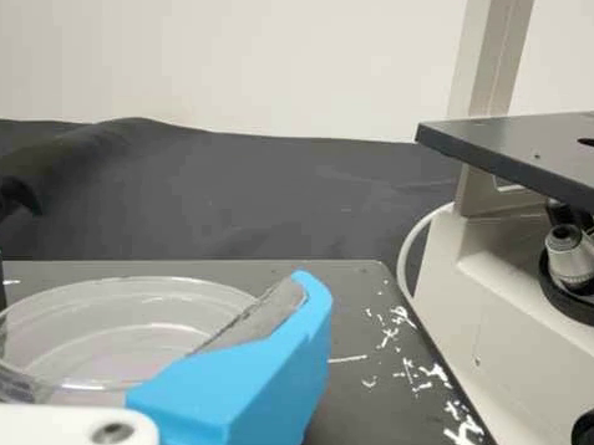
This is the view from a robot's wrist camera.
How far back is the surface at (235, 162) relative to the black case near (380, 303), as seen by the camera?
[1] 200 mm [2] 401 mm [3] 283 mm [4] 568 mm
Answer: [4] 568 mm
How far back is the surface at (493, 119) relative to the microscope stage near (561, 165), as seen by the camera?
[1] 89 mm [2] 44 mm
Answer: [1] 89 mm
How far back is the surface at (321, 20) relative to the surface at (391, 204), as seen by the camera?
[1] 509 mm [2] 241 mm
Answer: [2] 241 mm
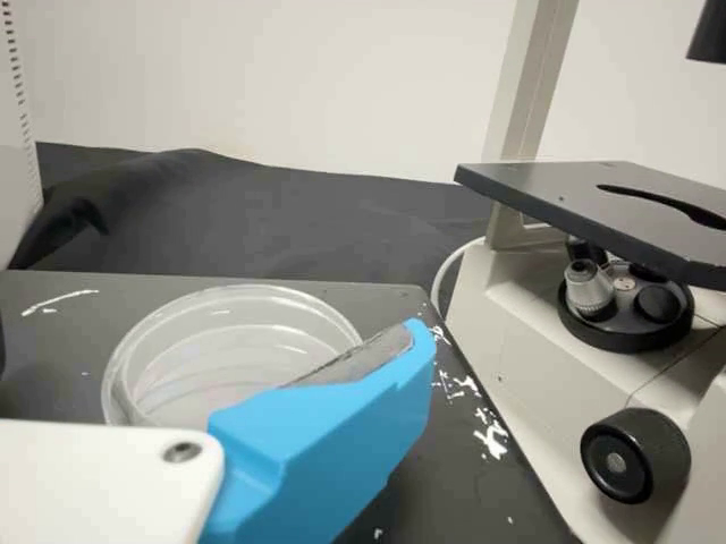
How far back is the surface at (577, 281) relative to the surface at (503, 490), as seen by the camera?
[1] 69 mm [2] 116 mm [3] 41 mm [4] 24 mm
Answer: [2] 116 mm
How far back is the surface at (269, 167) relative to the surface at (702, 365), as seen by the camera?
[1] 665 mm [2] 353 mm
Answer: [1] 665 mm
How far back is the surface at (224, 20) relative to the surface at (51, 219), as seen by the camera?
[1] 344 mm [2] 48 mm [3] 93 mm [4] 179 mm
Answer: [1] 344 mm
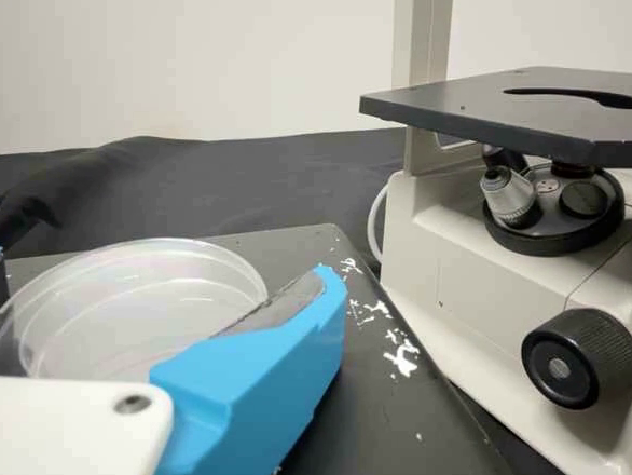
How far back is the surface at (349, 44) relative to the bare black stage near (521, 107), as seen by the camera?
[1] 663 mm [2] 973 mm
Answer: [1] 663 mm
How far back is the surface at (418, 86) relative to the surface at (522, 148), as seen by the camera?
[1] 239 mm [2] 115 mm
Answer: [2] 115 mm
How far back is the surface at (220, 49) relative to the surface at (398, 403), as seen by the camera?
[1] 756 mm [2] 386 mm [3] 275 mm [4] 540 mm
Answer: [1] 756 mm
